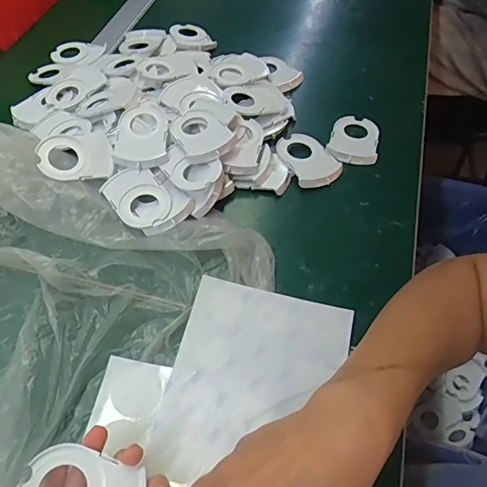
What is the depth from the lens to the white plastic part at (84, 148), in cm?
48.3
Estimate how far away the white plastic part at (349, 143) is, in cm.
54.6
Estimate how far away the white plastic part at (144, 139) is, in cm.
50.3
